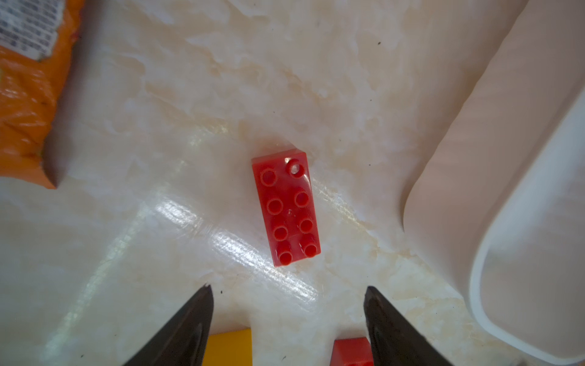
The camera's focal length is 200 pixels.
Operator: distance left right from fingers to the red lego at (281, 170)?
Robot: Left 0.3 cm.
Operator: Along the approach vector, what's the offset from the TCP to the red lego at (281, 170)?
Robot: 4.5 cm.
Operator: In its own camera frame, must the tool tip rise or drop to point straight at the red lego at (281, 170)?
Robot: Up.
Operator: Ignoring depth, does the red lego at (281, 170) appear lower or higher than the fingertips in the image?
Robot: Higher.
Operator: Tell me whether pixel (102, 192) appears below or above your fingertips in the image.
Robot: Above.
